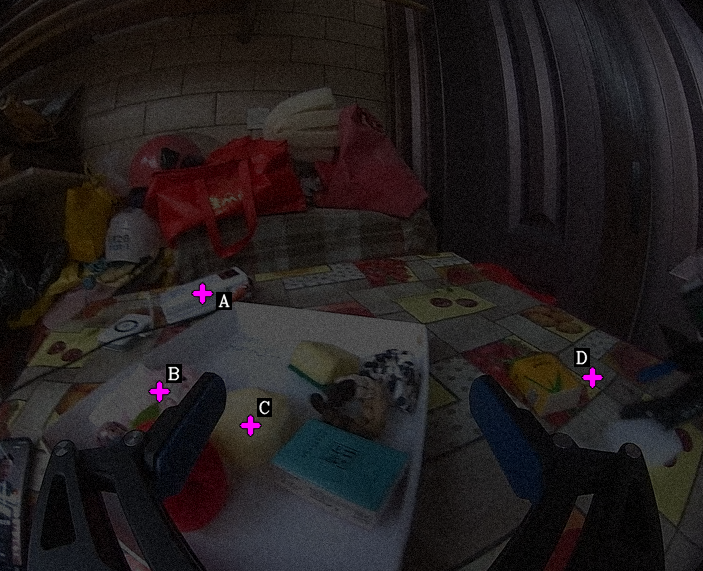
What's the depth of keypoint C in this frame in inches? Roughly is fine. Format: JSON {"estimate_in": 7}
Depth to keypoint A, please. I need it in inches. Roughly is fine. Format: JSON {"estimate_in": 16}
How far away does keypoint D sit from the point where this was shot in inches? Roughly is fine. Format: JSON {"estimate_in": 10}
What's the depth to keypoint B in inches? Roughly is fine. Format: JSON {"estimate_in": 7}
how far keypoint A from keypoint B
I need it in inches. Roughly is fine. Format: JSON {"estimate_in": 11}
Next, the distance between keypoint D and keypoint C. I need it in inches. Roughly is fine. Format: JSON {"estimate_in": 14}
